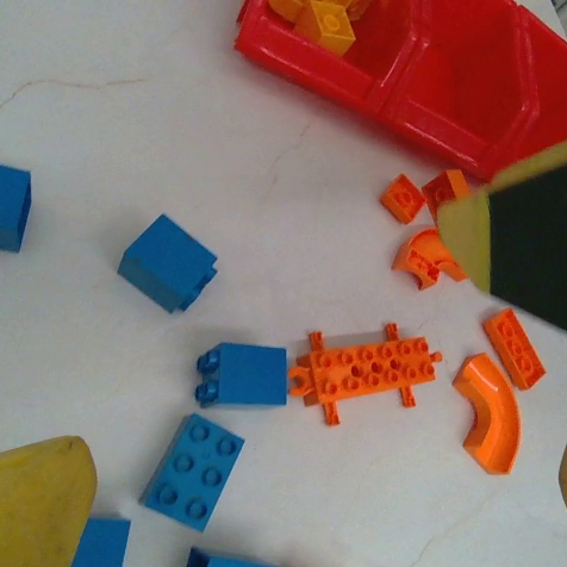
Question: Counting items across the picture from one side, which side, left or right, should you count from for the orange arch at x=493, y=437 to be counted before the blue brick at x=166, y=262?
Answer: right

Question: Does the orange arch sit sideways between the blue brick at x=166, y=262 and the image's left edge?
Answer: no

